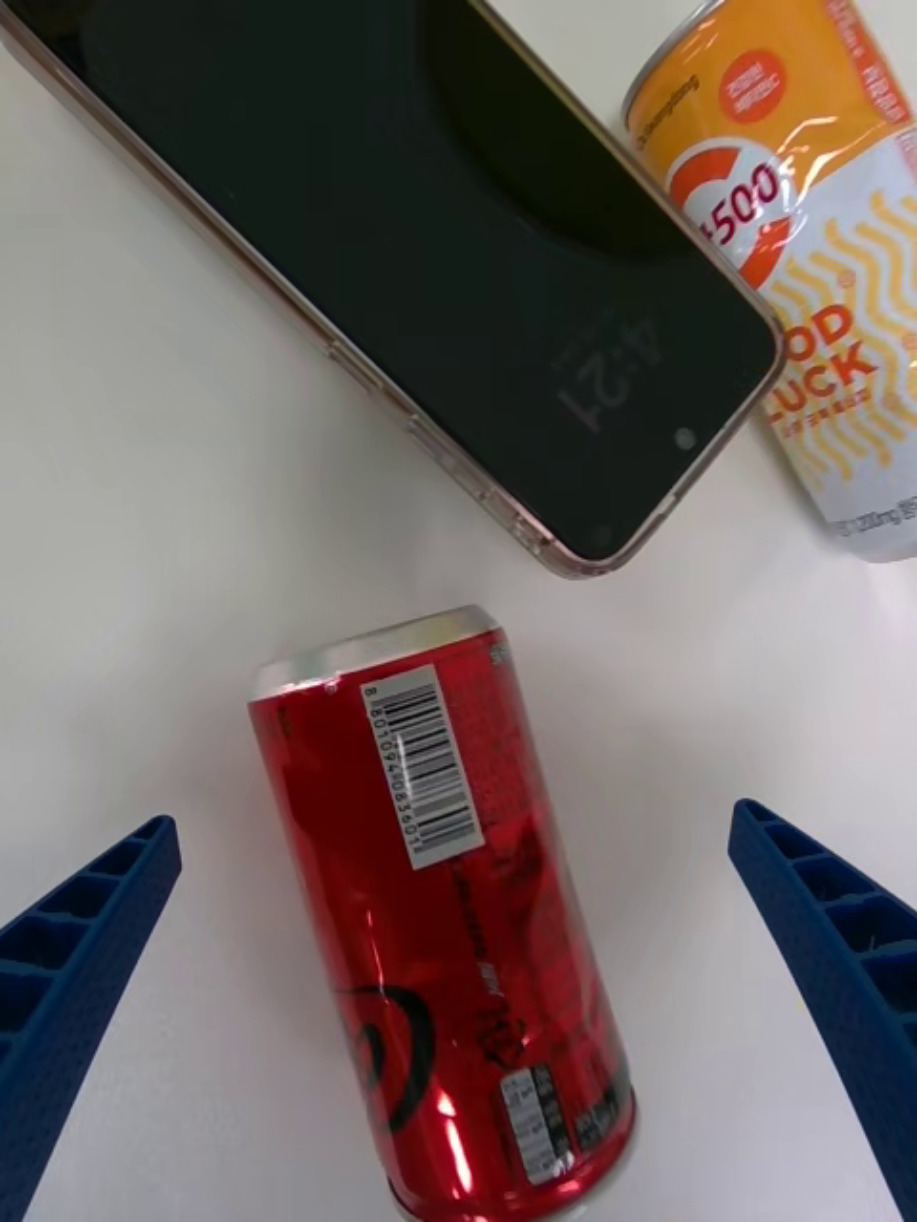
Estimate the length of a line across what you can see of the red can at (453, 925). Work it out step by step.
Real size ≈ 4.6 cm
Opposite edges: (327, 962), (571, 891)
Size in pixels = √((571 − 327)² + (962 − 891)²) = 254 px
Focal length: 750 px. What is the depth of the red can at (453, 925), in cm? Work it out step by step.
Distance from the camera = focal length × real size ÷ size in pixels = 750 × 4.6 ÷ 254 = 13.6 cm
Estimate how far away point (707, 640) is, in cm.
19.9
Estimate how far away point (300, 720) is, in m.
0.13
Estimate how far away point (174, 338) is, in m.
0.17
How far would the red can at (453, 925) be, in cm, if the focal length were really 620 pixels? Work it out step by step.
Distance from the camera = focal length × real size ÷ size in pixels = 620 × 4.6 ÷ 254 = 11.2 cm
